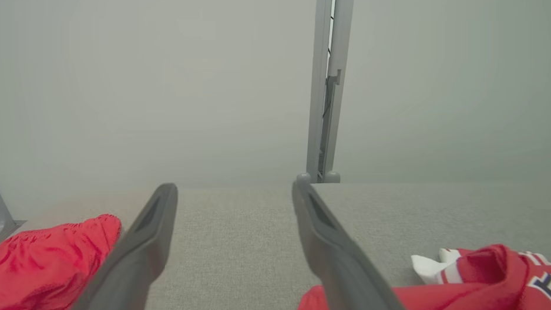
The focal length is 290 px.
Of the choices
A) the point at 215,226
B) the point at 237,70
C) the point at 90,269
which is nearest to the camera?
the point at 90,269

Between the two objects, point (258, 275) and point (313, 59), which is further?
point (313, 59)

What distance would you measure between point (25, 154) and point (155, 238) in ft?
3.127

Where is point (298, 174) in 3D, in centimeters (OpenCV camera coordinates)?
(5.9, 5.3, 77.8)

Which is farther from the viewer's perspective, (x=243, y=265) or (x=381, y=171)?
(x=381, y=171)

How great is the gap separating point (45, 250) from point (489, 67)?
34.82 inches

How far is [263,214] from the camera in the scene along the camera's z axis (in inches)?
15.68

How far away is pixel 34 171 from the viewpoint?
2.498 ft

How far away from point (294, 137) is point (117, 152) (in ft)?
1.569

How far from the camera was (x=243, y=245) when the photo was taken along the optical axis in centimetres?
33.6

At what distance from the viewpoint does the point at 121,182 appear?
781 millimetres

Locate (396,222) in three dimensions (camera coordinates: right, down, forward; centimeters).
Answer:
(15.4, 8.6, 38.3)

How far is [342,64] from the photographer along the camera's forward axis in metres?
0.681

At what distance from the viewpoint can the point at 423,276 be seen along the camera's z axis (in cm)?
26.5

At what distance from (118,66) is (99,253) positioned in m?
0.513

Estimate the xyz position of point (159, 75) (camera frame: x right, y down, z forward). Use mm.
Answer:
(-274, -189, 665)

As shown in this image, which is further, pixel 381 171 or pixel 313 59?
pixel 381 171

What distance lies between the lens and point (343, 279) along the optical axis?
2.72 inches

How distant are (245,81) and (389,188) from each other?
0.394m

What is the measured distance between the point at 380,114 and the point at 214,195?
1.559 ft

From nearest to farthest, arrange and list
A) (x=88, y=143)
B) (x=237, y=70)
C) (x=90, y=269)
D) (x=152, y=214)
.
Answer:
(x=152, y=214) < (x=90, y=269) < (x=237, y=70) < (x=88, y=143)

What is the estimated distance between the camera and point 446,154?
779 mm

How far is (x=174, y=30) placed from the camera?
2.053 ft
